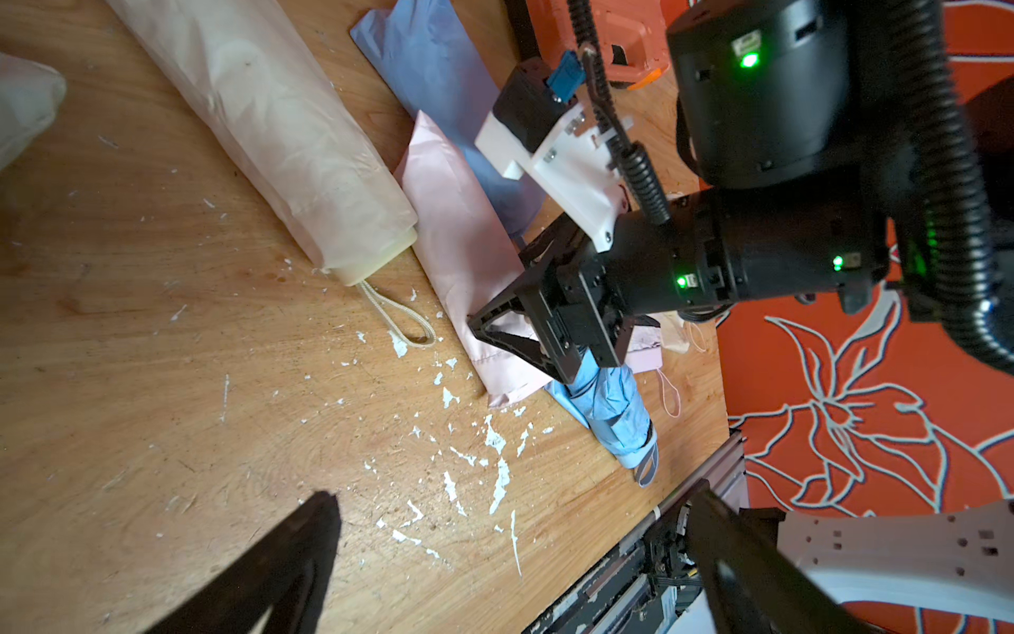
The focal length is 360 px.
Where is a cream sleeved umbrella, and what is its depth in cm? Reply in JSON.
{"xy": [275, 127], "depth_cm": 15.9}
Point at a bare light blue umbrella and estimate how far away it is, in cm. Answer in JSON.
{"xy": [609, 406], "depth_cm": 32.0}
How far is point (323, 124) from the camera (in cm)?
17.3
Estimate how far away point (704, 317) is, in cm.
18.6
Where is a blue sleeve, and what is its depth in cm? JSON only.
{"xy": [439, 83], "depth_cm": 23.4}
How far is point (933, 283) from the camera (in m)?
0.120
